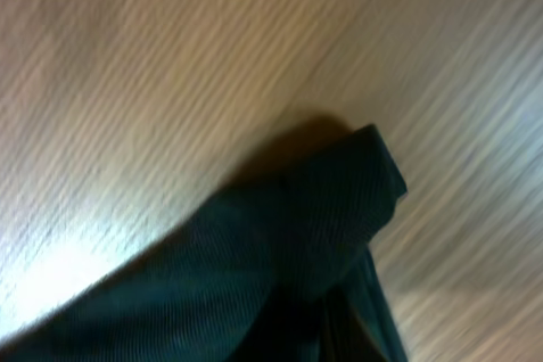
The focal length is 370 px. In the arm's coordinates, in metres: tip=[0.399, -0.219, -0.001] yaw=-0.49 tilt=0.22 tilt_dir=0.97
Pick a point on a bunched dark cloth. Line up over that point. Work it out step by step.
Bunched dark cloth: at (285, 260)
Going straight down, the gripper lands at: (303, 280)
Error right in the image ≈ -0.005 m
Error up in the image ≈ 0.007 m
Image right, in the arm's axes = (cos(yaw), sin(yaw)) = (cos(-0.49), sin(-0.49)) = (0.882, -0.471)
Image up, in the arm's axes = (-sin(yaw), cos(yaw)) = (0.471, 0.882)
Move = error right · image right + error up · image up = -0.005 · (0.882, -0.471) + 0.007 · (0.471, 0.882) = (-0.001, 0.009) m
New position = tip + move = (0.399, -0.219) + (-0.001, 0.009) = (0.398, -0.210) m
Distance to move = √((-0.001)² + 0.009²) = 0.009 m
Lined up to begin with (within 0.02 m)? 0.009 < 0.02, so yes
